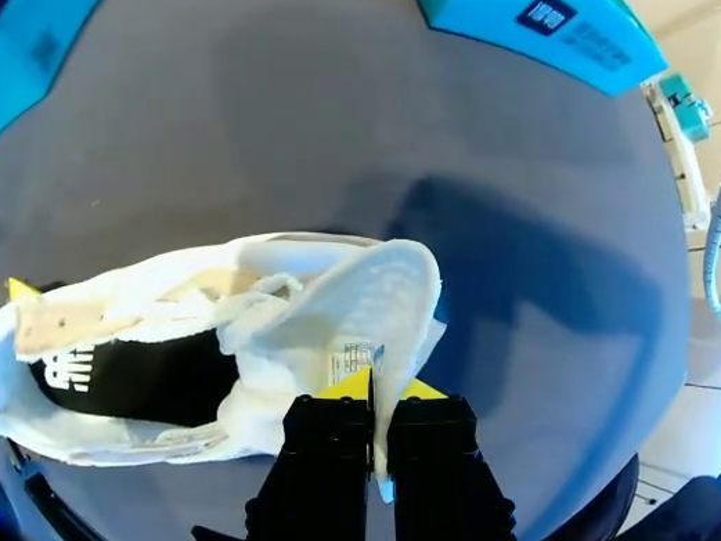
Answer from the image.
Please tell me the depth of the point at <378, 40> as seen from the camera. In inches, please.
Roughly 7.5 inches from the viewpoint.

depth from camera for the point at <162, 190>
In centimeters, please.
About 15.2 centimeters from the camera.

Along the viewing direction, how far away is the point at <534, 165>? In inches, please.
The depth is 8.5 inches.

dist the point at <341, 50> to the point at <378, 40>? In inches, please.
Around 1.5 inches, point to point.

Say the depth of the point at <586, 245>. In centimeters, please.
Maybe 22.8 centimeters.

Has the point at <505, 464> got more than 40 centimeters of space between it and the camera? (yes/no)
no

